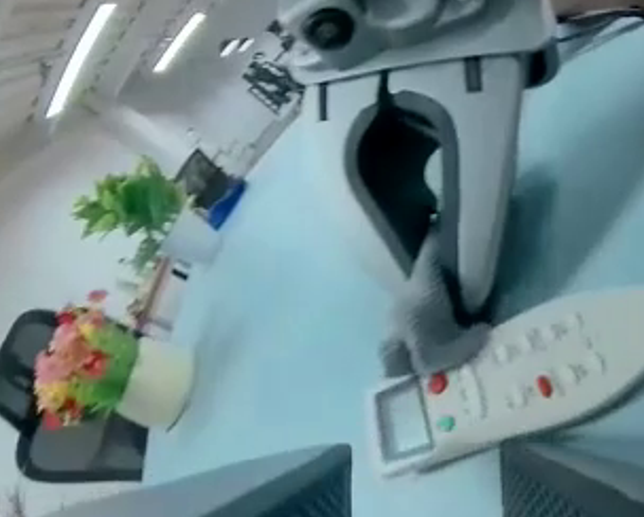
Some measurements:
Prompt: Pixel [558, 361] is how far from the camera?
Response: ~0.092 meters.

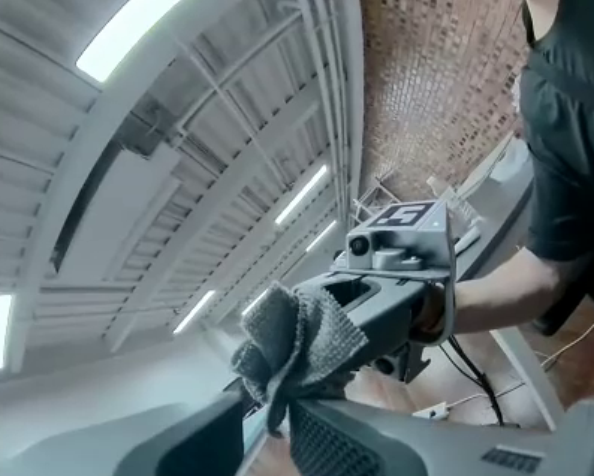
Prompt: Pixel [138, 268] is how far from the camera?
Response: ~3.118 meters.

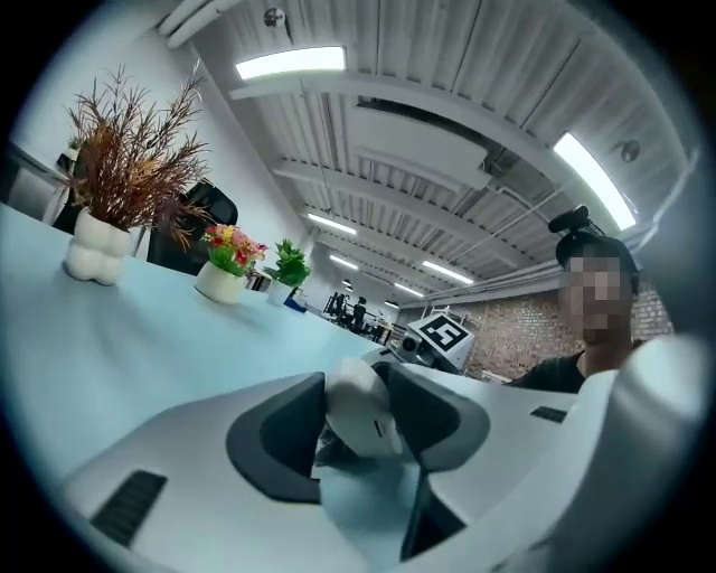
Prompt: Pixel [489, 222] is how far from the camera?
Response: ~2.650 meters.

